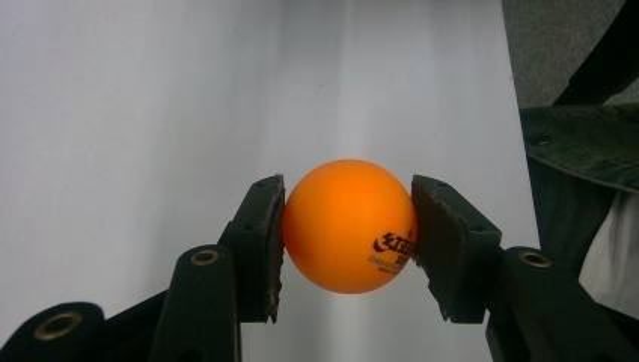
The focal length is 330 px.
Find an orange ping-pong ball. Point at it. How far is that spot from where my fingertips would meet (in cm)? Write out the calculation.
Where the fingertips would meet: at (347, 202), depth ≈ 11.4 cm
Orange ping-pong ball: at (348, 225), depth ≈ 7.7 cm
Forward = object depth − fingertip depth = 7.7 − 11.4 = -3.7 cm
Right of the fingertips ≈ -0.3 cm
Down from the fingertips ≈ 0.3 cm
Straight-line distance = √(forward² + right² + down²) = √((-3.7)² + (-0.3)² + 0.3²) = 3.7 cm
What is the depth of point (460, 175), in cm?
19.3
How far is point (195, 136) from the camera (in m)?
0.207
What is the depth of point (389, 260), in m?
0.080
